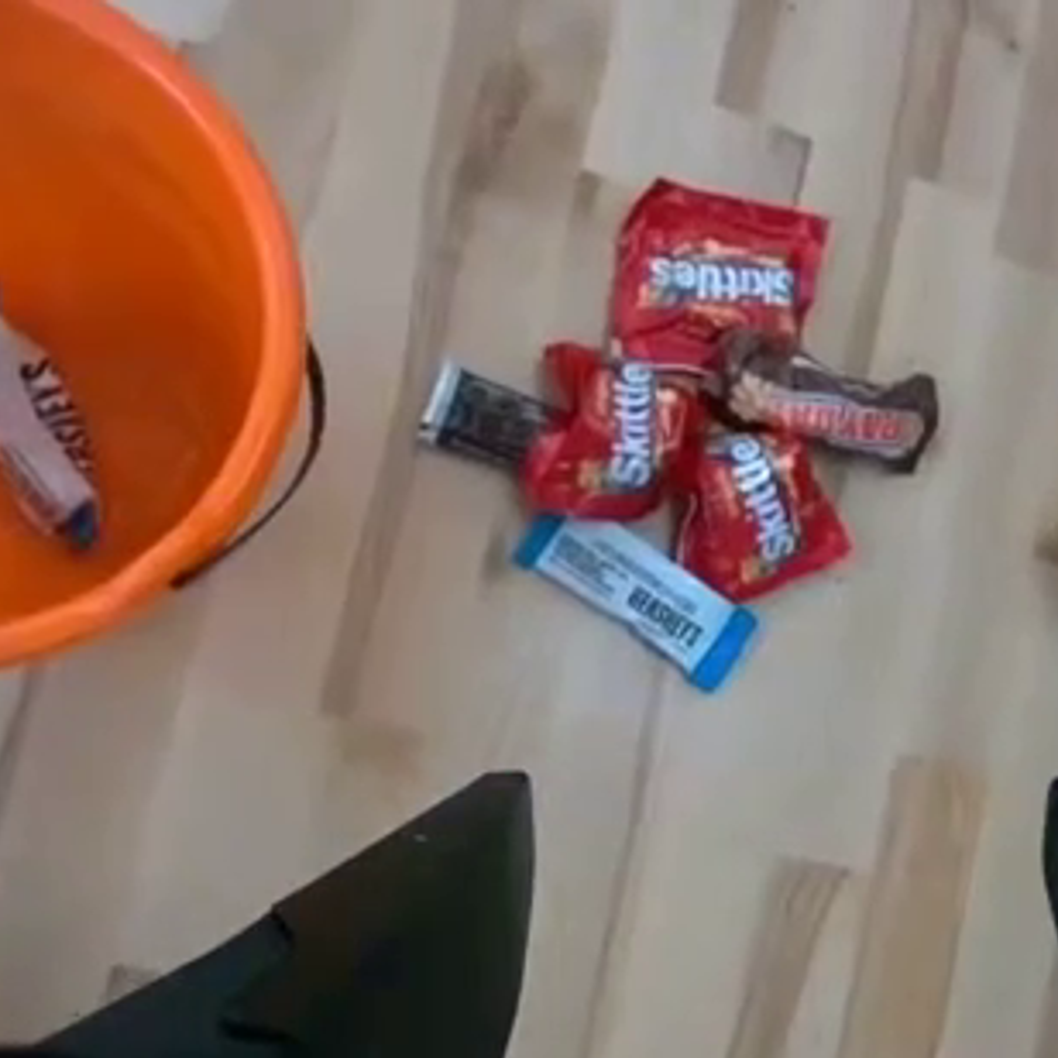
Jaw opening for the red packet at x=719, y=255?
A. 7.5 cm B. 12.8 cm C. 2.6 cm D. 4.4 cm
A
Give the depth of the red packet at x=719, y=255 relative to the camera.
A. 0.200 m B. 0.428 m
B
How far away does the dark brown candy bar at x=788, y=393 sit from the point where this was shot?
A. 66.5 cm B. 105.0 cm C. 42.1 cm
C
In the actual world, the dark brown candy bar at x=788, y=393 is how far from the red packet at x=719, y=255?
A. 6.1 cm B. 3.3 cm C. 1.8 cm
A
